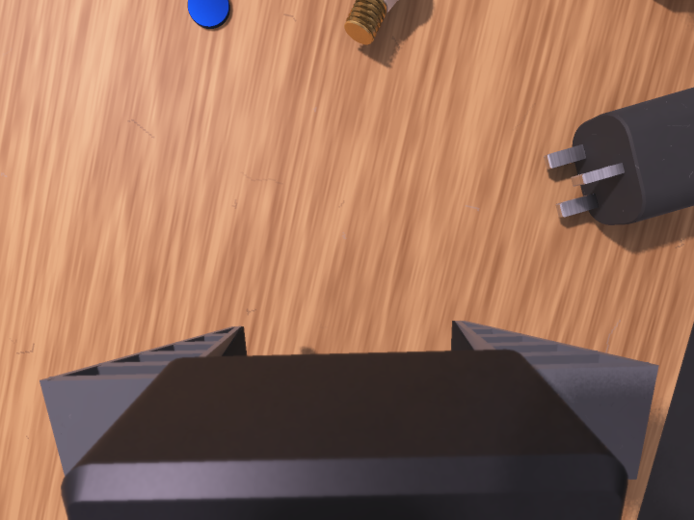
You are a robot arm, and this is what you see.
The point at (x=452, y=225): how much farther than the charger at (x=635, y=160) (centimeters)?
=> Approximately 4 cm.
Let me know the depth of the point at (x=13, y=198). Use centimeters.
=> Maybe 17 cm.
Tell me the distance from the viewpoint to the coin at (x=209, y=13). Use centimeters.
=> Roughly 16 cm from the viewpoint.
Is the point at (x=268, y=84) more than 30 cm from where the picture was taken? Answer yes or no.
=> no
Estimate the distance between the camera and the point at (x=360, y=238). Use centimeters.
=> Looks like 17 cm.
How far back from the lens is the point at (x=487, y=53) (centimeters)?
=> Maybe 17 cm.
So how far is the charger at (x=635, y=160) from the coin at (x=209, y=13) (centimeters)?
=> Roughly 18 cm.
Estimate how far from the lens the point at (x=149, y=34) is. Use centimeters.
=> It's roughly 17 cm from the lens.
